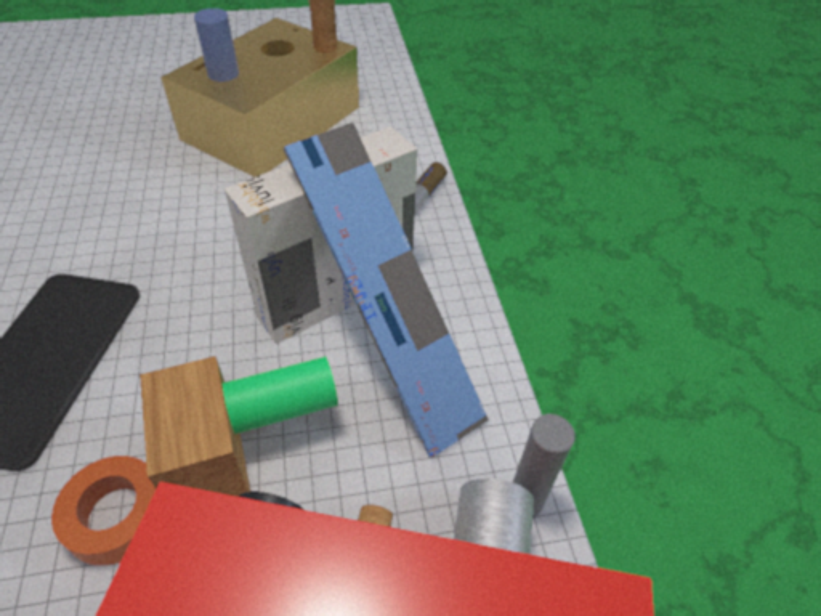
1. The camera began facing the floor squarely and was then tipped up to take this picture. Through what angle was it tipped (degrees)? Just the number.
41
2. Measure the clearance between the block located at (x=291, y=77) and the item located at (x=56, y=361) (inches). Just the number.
6.3
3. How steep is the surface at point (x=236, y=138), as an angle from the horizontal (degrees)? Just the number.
90
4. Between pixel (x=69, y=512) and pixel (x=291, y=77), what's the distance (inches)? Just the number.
15.8
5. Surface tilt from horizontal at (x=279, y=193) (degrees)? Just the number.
1
